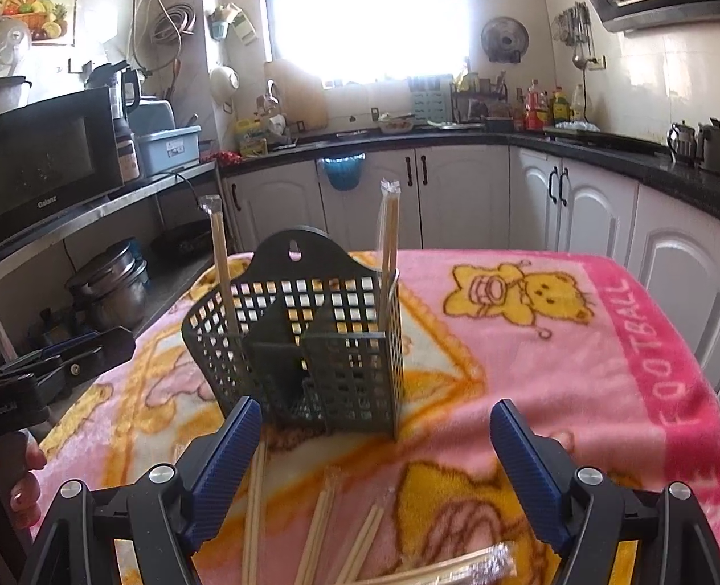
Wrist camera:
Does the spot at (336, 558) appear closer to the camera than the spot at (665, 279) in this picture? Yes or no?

Yes

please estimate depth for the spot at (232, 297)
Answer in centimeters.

That's 31.9 cm.

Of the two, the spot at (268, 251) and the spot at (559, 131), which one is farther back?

The more distant is the spot at (559, 131).

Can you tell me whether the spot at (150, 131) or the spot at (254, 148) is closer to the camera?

The nearer one is the spot at (150, 131).

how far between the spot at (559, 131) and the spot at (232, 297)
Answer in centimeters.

They're about 117.0 cm apart.

